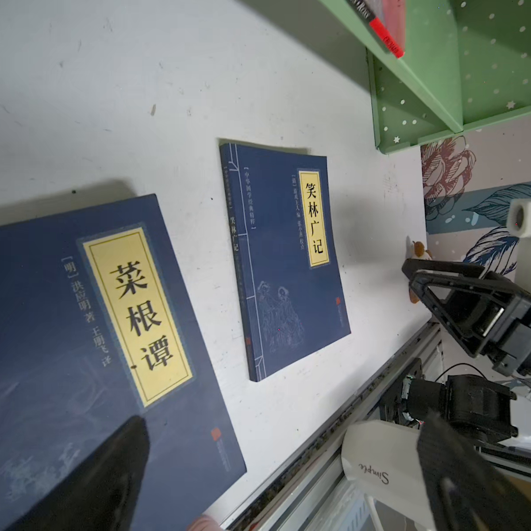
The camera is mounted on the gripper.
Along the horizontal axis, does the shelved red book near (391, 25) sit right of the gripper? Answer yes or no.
Yes
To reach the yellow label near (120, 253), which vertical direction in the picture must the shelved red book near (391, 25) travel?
down
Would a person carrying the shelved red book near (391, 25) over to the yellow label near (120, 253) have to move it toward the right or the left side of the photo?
left
